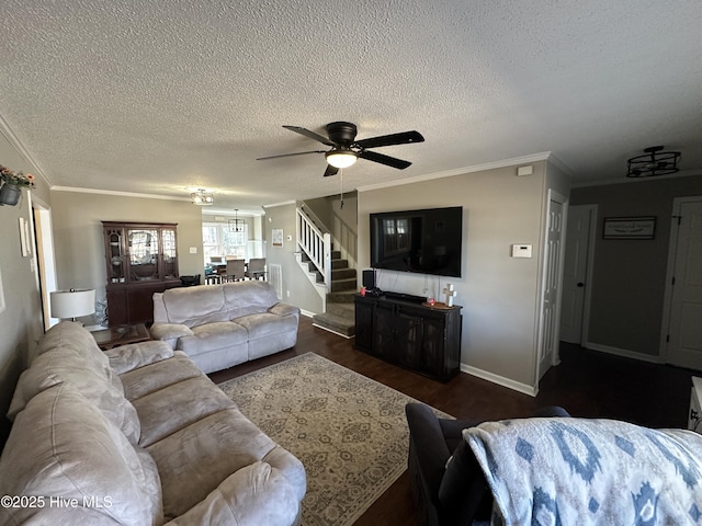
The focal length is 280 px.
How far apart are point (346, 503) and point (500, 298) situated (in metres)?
2.46

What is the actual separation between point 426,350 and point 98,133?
12.1 ft

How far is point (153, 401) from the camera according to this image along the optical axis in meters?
1.92

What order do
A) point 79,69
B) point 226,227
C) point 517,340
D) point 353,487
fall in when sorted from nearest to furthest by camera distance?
point 79,69 < point 353,487 < point 517,340 < point 226,227

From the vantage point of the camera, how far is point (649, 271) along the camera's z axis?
375cm

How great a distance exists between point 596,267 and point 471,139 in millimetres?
3316

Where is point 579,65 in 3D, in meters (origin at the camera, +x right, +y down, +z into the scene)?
(1.10, -0.95, 1.35)

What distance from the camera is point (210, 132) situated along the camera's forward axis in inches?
86.3

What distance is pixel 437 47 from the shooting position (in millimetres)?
1240

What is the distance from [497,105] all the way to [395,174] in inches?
74.3

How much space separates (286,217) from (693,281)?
6.43 metres

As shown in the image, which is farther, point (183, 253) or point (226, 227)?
point (226, 227)

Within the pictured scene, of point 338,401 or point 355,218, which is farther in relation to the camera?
point 355,218

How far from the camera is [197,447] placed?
152 cm

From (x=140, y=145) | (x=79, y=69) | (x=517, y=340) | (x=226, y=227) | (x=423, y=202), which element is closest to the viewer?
(x=79, y=69)

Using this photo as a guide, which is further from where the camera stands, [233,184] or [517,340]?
[233,184]

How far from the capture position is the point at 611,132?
85.6 inches

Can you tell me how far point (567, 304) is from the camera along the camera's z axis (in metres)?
4.39

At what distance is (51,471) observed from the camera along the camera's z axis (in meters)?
0.79

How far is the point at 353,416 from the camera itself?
8.28 feet

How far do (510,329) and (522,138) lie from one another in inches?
76.1

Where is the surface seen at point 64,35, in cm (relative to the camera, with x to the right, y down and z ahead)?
(-117, -93, 115)

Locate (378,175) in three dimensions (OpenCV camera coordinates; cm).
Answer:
(37, -114, 369)
